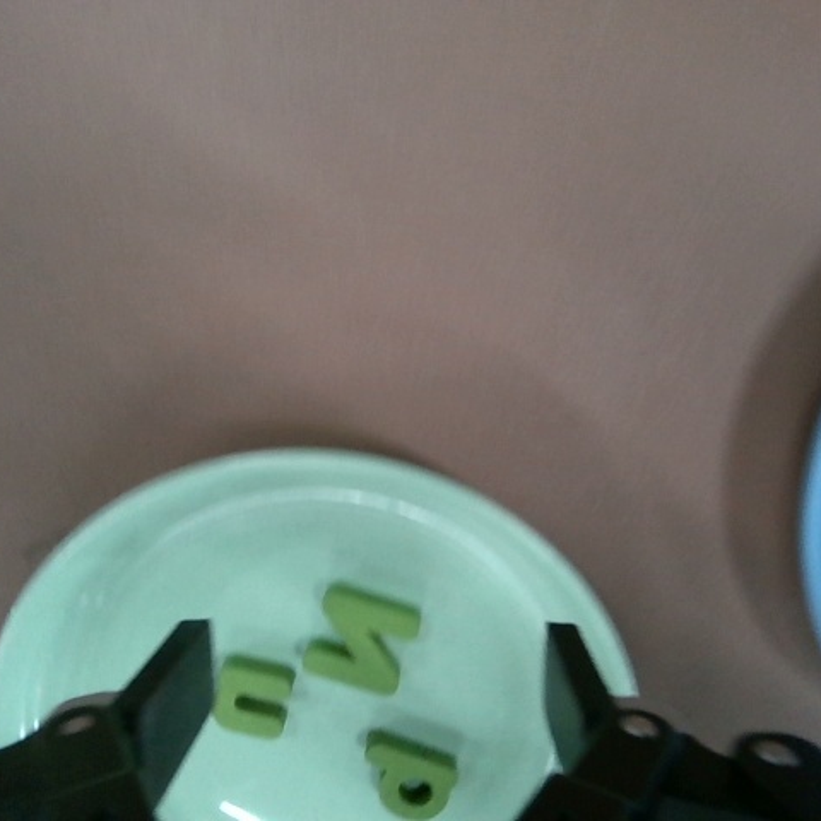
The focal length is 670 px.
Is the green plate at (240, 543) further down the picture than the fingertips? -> no
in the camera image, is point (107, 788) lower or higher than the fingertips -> lower
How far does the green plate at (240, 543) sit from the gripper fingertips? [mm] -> 66
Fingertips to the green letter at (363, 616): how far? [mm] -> 41
